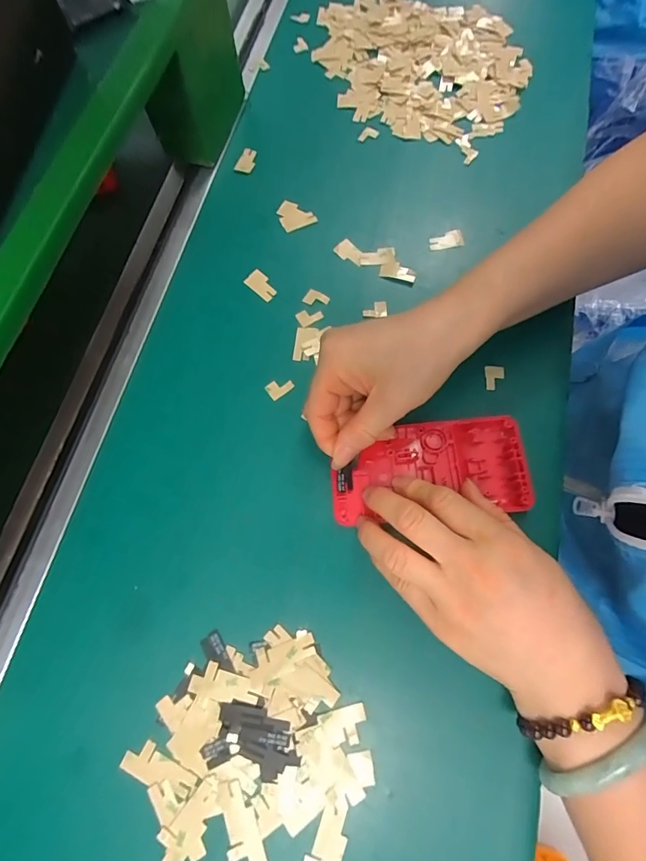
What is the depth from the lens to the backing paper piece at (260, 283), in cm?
34.2
